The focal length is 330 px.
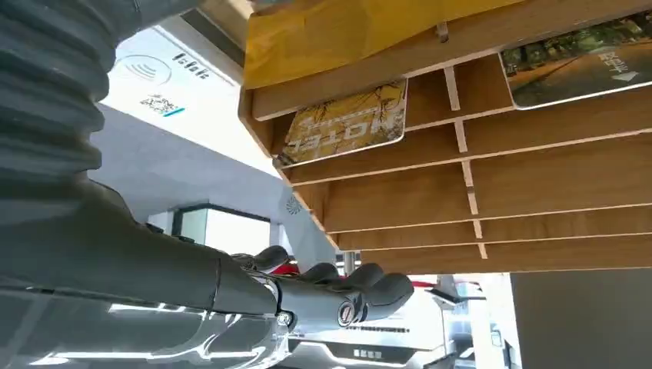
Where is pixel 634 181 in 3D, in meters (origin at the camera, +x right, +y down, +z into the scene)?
(0.158, -0.003, 0.168)

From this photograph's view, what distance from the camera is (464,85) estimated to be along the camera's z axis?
14.8cm

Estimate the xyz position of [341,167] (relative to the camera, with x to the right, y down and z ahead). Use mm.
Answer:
(9, -11, 191)

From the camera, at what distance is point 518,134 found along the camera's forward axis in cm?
15.5

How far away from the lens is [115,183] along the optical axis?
8.806 ft

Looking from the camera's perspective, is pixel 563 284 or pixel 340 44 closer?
pixel 340 44

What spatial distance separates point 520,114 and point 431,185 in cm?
6.9

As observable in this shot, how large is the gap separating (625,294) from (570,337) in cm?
5.7

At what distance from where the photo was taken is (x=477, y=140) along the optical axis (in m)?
0.162

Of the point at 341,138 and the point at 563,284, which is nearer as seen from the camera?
the point at 341,138

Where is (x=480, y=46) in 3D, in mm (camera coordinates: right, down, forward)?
(57, -51, 121)

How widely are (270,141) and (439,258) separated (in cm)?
15.3

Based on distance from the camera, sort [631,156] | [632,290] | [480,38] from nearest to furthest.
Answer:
[480,38]
[631,156]
[632,290]

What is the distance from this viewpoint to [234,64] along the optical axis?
198 mm

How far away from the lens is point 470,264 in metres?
0.238

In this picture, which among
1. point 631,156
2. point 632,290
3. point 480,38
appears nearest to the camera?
point 480,38

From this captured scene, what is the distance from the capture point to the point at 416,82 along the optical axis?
0.529 feet

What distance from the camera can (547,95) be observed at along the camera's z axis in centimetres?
9.7

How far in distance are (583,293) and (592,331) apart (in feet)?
0.102

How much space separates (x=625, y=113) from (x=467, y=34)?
0.262 ft

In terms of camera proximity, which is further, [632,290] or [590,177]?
[632,290]

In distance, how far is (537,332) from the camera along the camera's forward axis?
0.950ft

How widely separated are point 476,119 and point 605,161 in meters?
0.078
